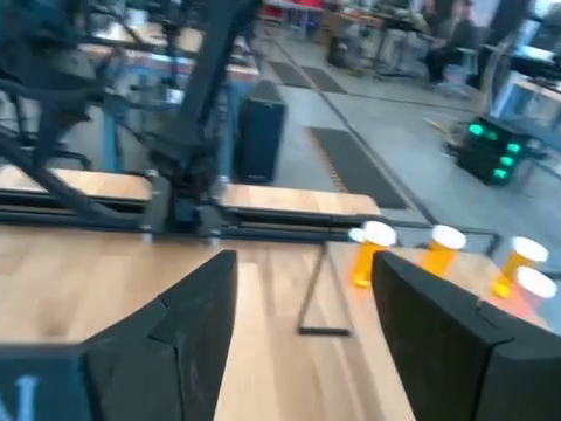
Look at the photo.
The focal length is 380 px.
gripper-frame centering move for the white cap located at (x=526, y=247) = Right 0.230 m, then down 0.103 m.
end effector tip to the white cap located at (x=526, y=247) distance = 0.335 m.
